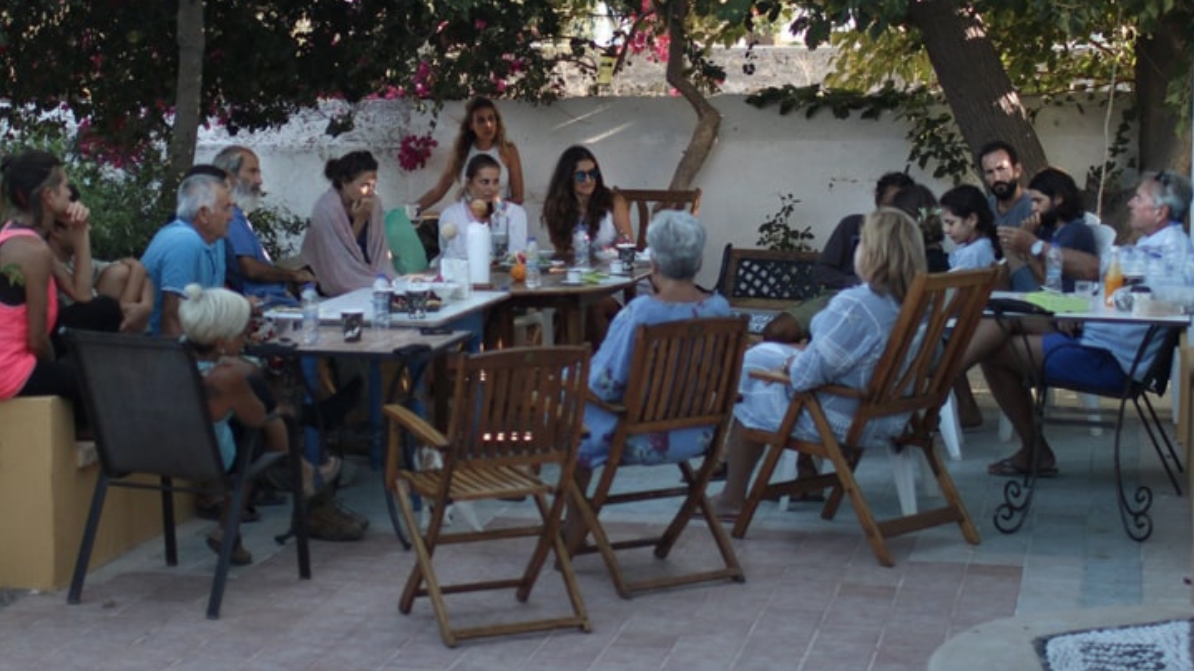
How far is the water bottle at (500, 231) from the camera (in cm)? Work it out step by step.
Edges: (503, 200), (499, 263)
True span ≈ 31.7 cm
Span in the image = √((503 - 499)² + (263 - 200)²) = 63 px
Focal length ≈ 1860 px
Depth = focal length × true span / span in the image = 1860 × 31.7 / 63 = 935.9 cm
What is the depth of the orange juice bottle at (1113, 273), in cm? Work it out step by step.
Edges: (1114, 247), (1113, 306)
True span ≈ 23.0 cm
Span in the image = √((1114 - 1113)² + (306 - 247)²) = 59 px
Depth = focal length × true span / span in the image = 1860 × 23.0 / 59 = 725.1 cm
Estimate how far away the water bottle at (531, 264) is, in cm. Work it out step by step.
Edges: (531, 235), (533, 286)
True span ≈ 24.2 cm
Span in the image = √((533 - 531)² + (286 - 235)²) = 51 px
Depth = focal length × true span / span in the image = 1860 × 24.2 / 51 = 882.6 cm
